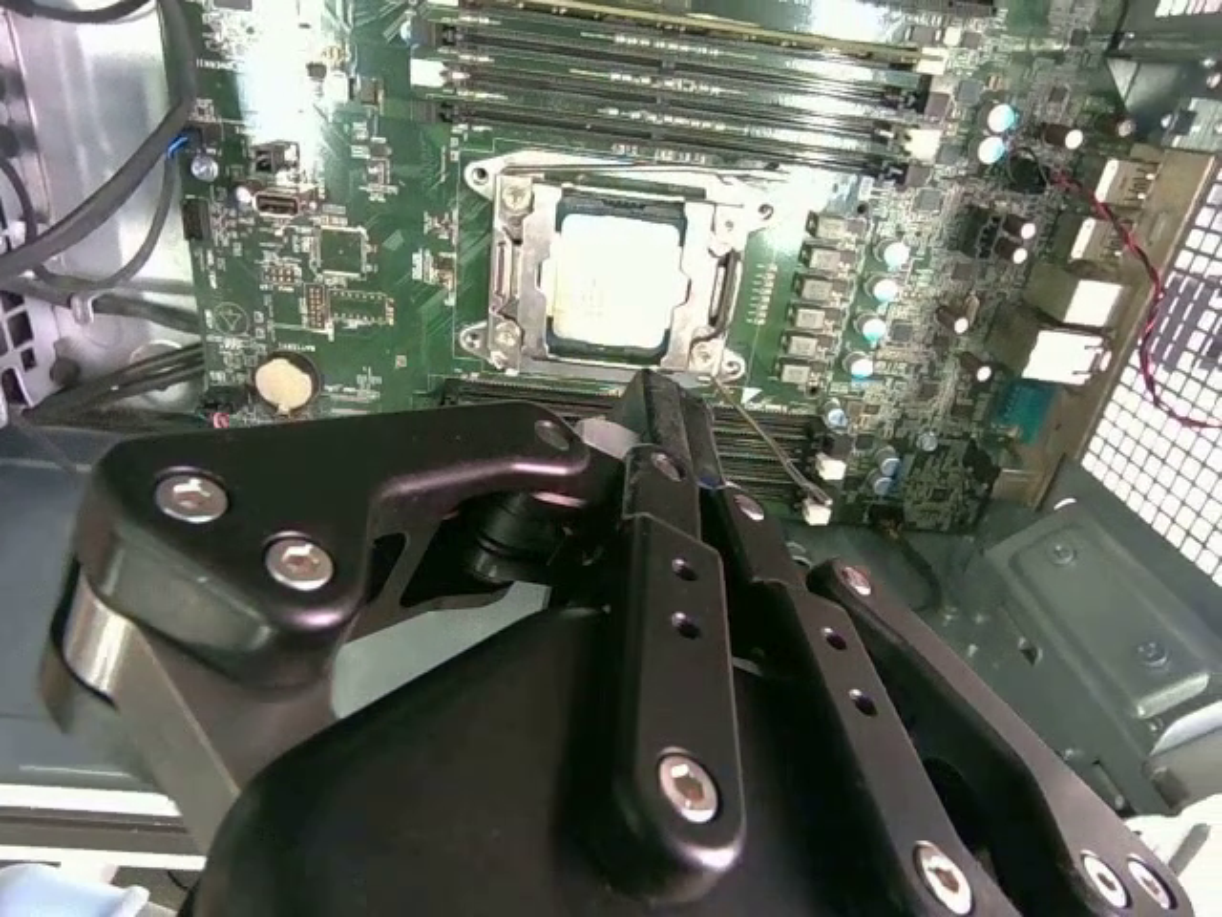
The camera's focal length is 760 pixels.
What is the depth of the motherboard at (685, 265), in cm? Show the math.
True size ≈ 31.0 cm
Endpoints: (193, 265), (1114, 265)
Size in the image = 1114 - 193 = 921 px
Distance from the camera = focal length * true size / size in the image = 760 * 31.0 / 921 = 25.6 cm
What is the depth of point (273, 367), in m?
0.270
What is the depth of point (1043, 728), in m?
0.219
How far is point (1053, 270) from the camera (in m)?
0.252
